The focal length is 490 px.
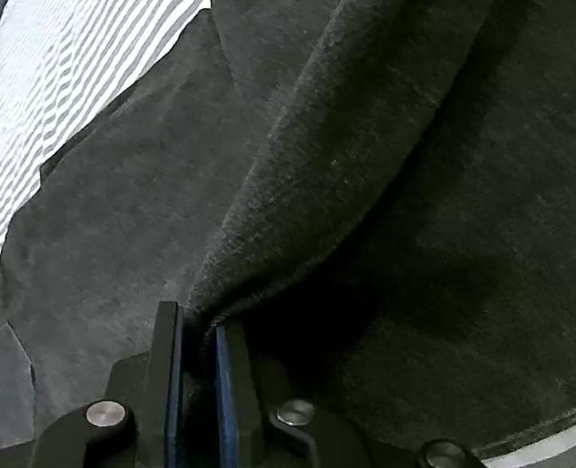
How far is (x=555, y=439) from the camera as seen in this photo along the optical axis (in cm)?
9.7

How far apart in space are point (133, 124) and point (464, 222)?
0.183 meters

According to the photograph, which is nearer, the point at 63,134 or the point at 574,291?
the point at 574,291

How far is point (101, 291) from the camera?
0.239 metres

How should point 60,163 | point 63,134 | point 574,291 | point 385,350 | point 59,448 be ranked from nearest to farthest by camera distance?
point 59,448
point 574,291
point 385,350
point 60,163
point 63,134

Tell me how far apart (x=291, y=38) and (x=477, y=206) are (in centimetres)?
9.2

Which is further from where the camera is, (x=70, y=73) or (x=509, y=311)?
(x=70, y=73)

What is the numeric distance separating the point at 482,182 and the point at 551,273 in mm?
28

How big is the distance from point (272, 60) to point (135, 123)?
101 millimetres

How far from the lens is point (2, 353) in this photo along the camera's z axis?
0.333 m

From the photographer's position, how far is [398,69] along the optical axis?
4.34 inches

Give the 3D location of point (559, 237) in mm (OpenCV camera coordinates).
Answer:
(64, 2, 101)

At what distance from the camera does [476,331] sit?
0.113 meters

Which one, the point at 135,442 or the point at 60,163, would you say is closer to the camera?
the point at 135,442

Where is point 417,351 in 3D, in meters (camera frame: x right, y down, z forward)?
(0.034, 0.031, 0.123)

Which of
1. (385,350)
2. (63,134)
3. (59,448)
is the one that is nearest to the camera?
(59,448)

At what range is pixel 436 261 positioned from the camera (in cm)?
12.1

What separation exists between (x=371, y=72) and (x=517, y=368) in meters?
0.078

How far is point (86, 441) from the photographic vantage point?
66mm

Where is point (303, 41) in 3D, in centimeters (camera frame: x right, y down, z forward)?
(0.7, -6.7, 16.2)

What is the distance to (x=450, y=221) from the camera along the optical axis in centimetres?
11.9

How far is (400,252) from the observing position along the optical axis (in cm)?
12.7

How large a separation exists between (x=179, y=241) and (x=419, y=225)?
11.2 centimetres
